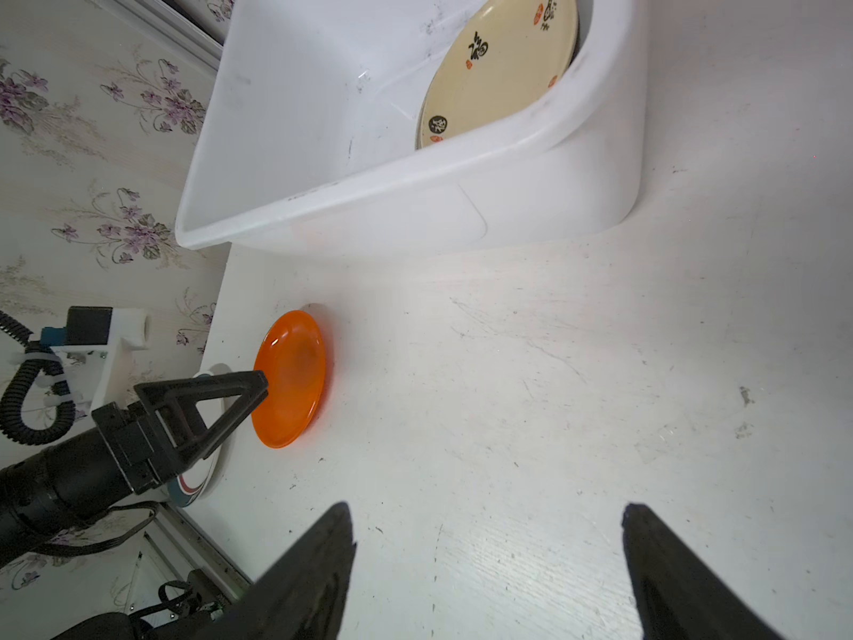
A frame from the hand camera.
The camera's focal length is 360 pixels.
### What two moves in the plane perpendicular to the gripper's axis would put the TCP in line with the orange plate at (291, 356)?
Left: 0.244 m / down: 0.157 m.

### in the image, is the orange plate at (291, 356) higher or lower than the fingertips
Higher.

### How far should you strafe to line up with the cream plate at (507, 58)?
Right: 0.019 m.

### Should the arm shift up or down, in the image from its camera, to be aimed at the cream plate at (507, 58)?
Up.

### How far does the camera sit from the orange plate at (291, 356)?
Approx. 0.456 m.

